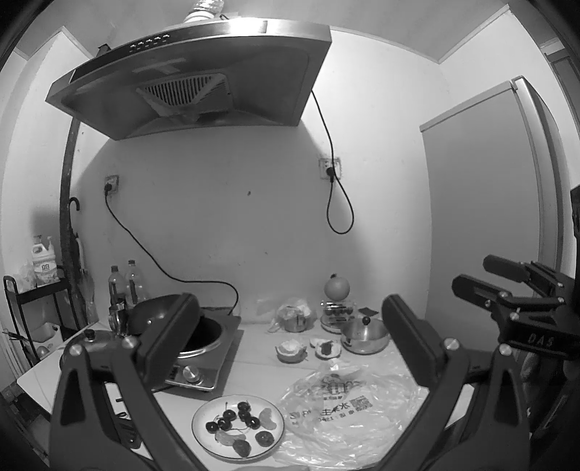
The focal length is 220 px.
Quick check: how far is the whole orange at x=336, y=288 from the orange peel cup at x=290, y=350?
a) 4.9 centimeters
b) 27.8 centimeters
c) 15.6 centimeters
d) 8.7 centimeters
b
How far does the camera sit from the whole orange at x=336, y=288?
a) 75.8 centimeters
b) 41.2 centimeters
a
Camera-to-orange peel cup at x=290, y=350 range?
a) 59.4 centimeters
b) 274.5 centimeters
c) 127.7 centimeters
a
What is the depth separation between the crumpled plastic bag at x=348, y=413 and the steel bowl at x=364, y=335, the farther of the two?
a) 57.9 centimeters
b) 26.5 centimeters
b
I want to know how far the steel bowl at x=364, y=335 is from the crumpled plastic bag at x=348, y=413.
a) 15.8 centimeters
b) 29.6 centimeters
b
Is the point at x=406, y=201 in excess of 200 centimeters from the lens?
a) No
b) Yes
a
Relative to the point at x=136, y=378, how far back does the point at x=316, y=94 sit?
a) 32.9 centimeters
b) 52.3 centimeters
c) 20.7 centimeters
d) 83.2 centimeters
d
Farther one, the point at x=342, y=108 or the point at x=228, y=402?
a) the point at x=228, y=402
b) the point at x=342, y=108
b
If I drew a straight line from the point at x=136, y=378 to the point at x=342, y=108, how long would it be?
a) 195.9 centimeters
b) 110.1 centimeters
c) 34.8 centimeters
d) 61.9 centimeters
b
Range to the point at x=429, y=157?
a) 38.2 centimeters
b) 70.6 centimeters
b
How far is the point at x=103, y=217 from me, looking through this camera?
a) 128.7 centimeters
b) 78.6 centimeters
b
